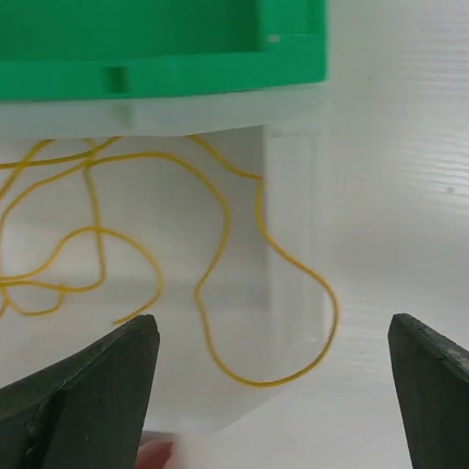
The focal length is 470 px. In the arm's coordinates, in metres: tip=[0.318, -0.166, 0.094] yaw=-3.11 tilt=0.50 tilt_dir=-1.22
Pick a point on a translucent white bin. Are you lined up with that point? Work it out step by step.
Translucent white bin: at (288, 196)
Where the gripper would land: (302, 235)
Error right in the picture ≈ -0.006 m
Error up in the picture ≈ 0.019 m
Picture right, in the arm's axes = (cos(yaw), sin(yaw)) = (cos(-3.11), sin(-3.11)) = (-1.000, -0.032)
Picture up, in the arm's axes = (-sin(yaw), cos(yaw)) = (0.032, -1.000)
Move = error right × picture right + error up × picture up = -0.006 × (-1.000, -0.032) + 0.019 × (0.032, -1.000) = (0.007, -0.019) m
Target = tip + move = (0.318, -0.166) + (0.007, -0.019) = (0.325, -0.185) m
Distance to move = √(0.007² + (-0.019)²) = 0.02025 m
Lined up (within 0.02 m)? 0.02025 ≥ 0.02, so no
